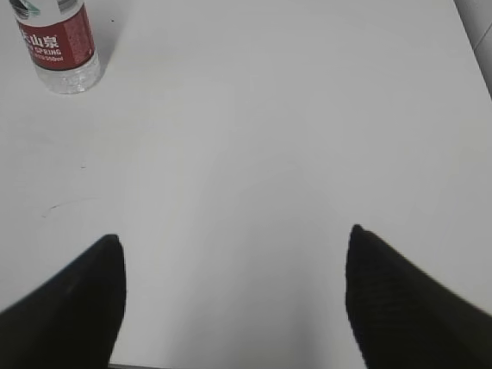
Check whether the white label sits less than 40 centimeters away from the jaw tips. Yes or no?

yes

